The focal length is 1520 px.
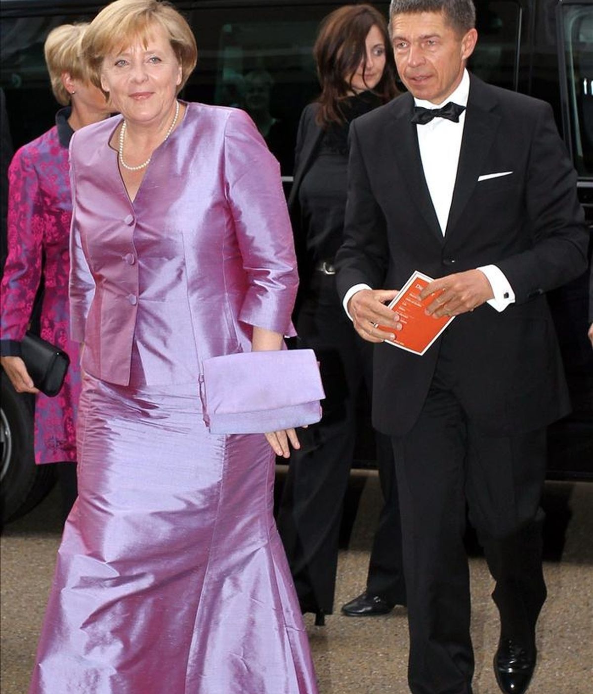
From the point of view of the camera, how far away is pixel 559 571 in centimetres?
567

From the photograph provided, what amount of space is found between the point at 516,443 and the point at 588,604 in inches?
54.1

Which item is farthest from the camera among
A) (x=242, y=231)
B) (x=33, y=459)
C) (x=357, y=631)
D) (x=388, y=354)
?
(x=33, y=459)

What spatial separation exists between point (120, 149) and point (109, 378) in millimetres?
557

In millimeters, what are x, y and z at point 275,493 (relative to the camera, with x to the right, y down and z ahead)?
(-92, 639, 6637)

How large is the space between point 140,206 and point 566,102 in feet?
8.12

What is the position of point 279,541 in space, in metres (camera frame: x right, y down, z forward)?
(-0.04, 0.47, 3.64)

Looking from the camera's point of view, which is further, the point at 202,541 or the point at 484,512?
the point at 484,512

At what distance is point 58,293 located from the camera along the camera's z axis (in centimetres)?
492

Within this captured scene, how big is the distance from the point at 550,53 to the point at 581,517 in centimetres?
199

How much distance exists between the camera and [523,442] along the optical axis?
4215 millimetres

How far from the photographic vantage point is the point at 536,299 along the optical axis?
4164 mm

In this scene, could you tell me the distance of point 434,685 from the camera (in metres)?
4.12

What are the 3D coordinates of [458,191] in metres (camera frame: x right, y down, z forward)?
(0.43, -0.41, 4.04)

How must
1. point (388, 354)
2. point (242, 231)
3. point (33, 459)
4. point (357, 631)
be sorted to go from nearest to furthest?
point (242, 231) → point (388, 354) → point (357, 631) → point (33, 459)

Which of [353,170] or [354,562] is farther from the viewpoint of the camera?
[354,562]

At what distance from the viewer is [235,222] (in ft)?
11.5

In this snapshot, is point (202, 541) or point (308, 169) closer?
point (202, 541)

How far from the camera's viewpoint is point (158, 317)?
355cm

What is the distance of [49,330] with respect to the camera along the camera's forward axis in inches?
195

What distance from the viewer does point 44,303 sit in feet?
16.4

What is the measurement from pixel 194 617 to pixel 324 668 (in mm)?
1288

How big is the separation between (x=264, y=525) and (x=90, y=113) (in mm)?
1870
